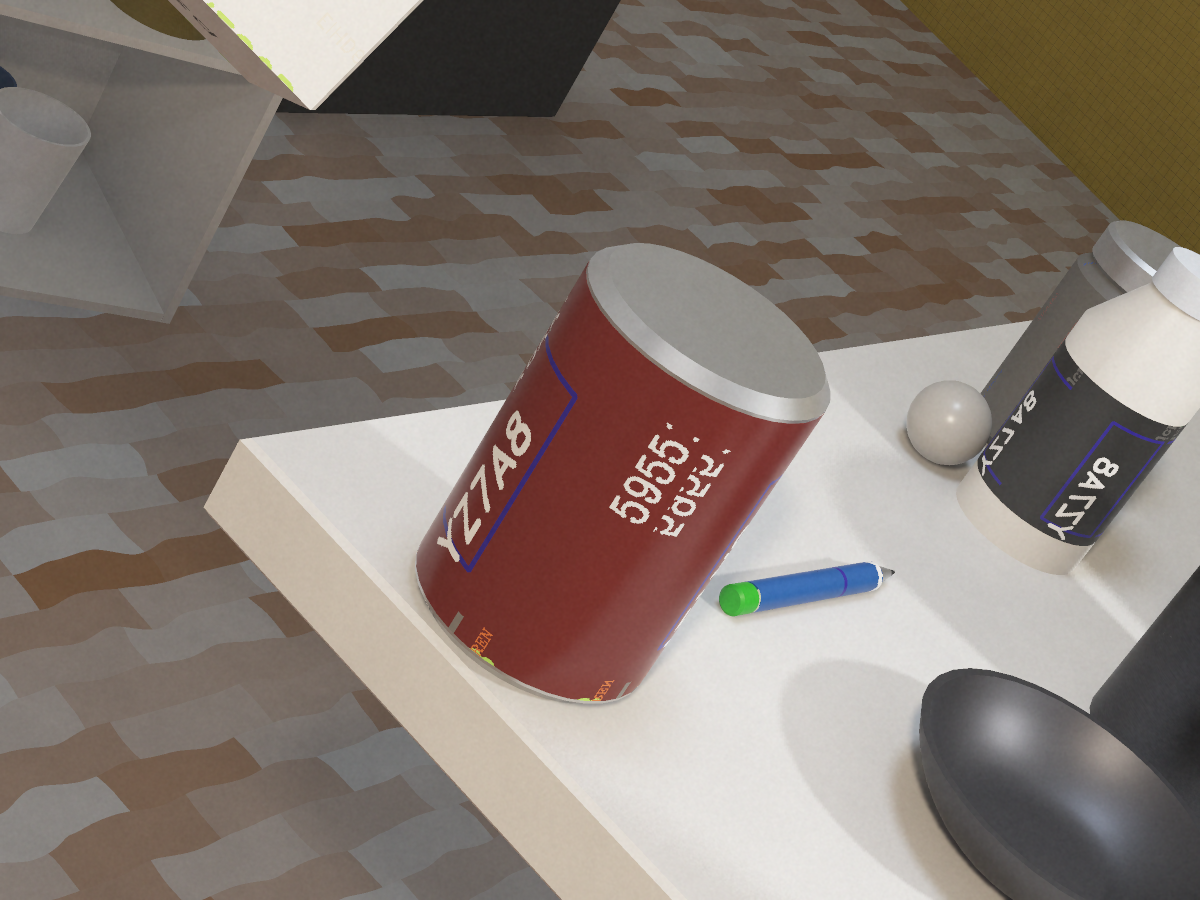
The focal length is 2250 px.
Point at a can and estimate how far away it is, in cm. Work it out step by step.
Location: (619, 473)
Endpoints: (501, 679), (740, 280)
Size in pixels = sqrt((740 - 501)**2 + (679 - 280)**2) = 465 px
Actual size ~ 12.7 cm
Distance from the camera = focal length * actual size / size in pixels = 2250 * 12.7 / 465 = 61.5 cm
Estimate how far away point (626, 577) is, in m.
0.590
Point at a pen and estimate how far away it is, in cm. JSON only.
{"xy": [801, 588], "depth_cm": 72.1}
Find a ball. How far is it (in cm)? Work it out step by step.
Location: (949, 422)
Endpoints: (906, 422), (991, 422)
Size in pixels = 991 - 906 = 85 px
Actual size ~ 3.2 cm
Distance from the camera = focal length * actual size / size in pixels = 2250 * 3.2 / 85 = 84.7 cm
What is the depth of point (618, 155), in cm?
300.0
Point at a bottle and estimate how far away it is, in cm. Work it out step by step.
Location: (1092, 423)
Endpoints: (1047, 363), (1165, 451)
Size in pixels = sqrt((1165 - 1047)**2 + (451 - 363)**2) = 147 px
Actual size ~ 5.4 cm
Distance from the camera = focal length * actual size / size in pixels = 2250 * 5.4 / 147 = 82.7 cm
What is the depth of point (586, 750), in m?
0.605
